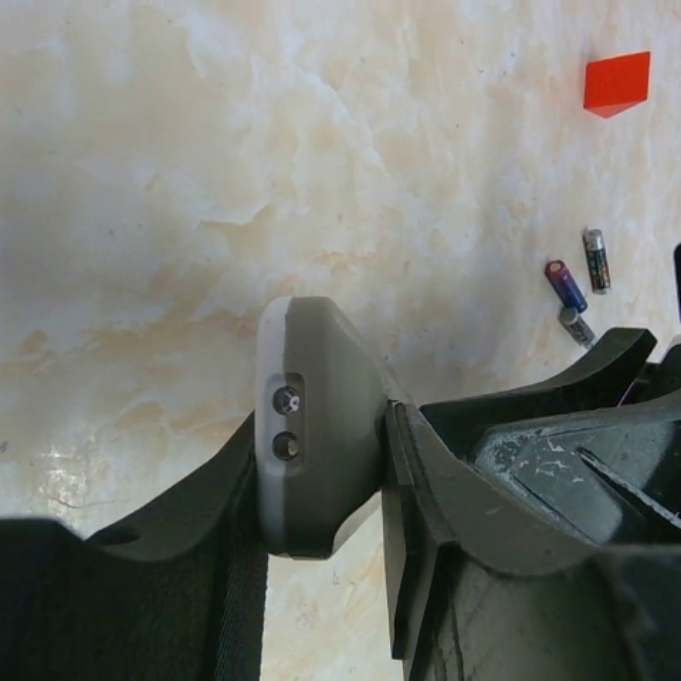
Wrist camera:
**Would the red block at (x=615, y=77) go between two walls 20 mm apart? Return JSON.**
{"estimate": false}

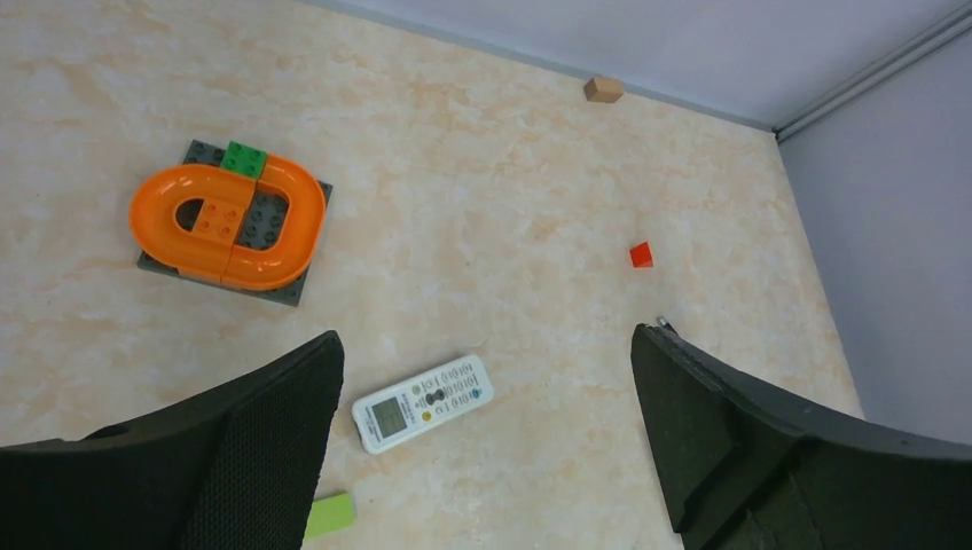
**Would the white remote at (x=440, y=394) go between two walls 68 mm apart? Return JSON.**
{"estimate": true}

